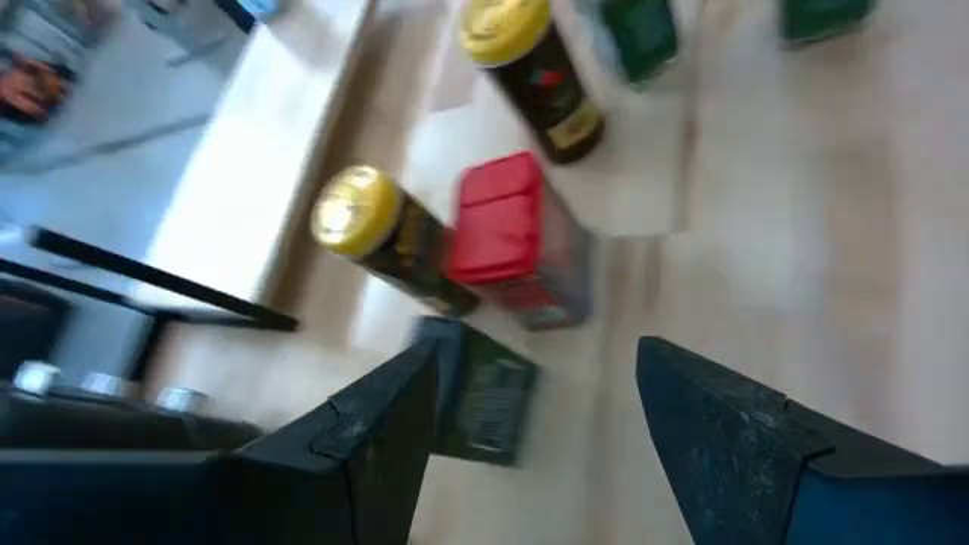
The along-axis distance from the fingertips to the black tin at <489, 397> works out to 0.10 m.
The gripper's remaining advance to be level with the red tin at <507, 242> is 0.12 m.
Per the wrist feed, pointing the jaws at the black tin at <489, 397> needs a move down.
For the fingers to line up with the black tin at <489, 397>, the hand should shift 0.01 m to the left.
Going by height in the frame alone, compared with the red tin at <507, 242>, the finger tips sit lower.
